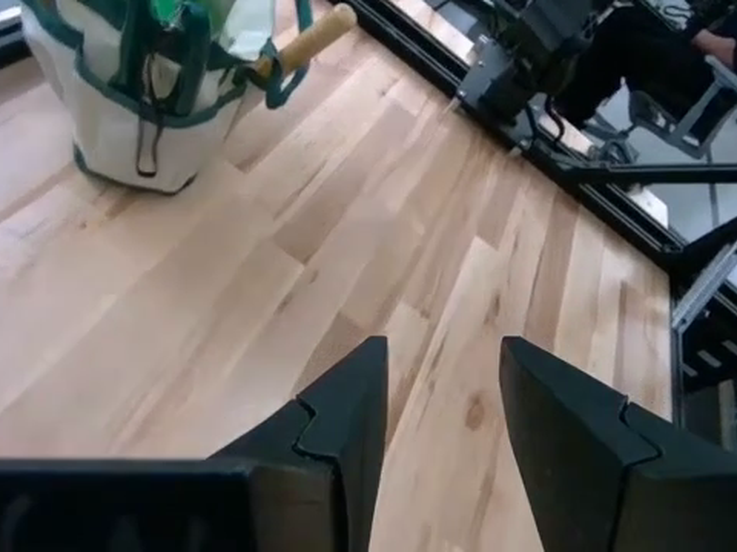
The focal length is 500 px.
In this image, the depth of the spot at (350, 103) is roughly 57.9cm.
Looking through the camera, the spot at (555, 298) is about 57.4cm away.
From the viewpoint of this photo, the spot at (607, 181) is 67.7cm away.
By my estimate, the spot at (280, 345) is 38.8cm from the camera.
From the lens, the spot at (252, 238) is about 42.6cm away.
Measured in 3D, the distance from the spot at (114, 221) to the spot at (252, 238) is 10.2cm.
